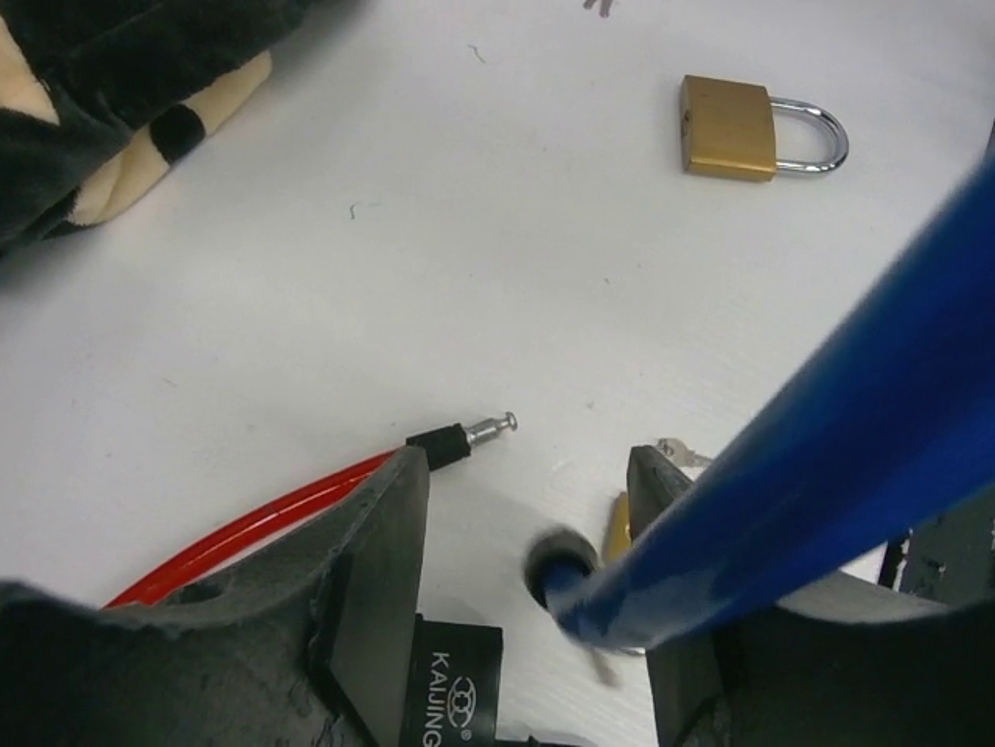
fingertips → the small brass padlock at [731, 108] - 31.7 centimeters.
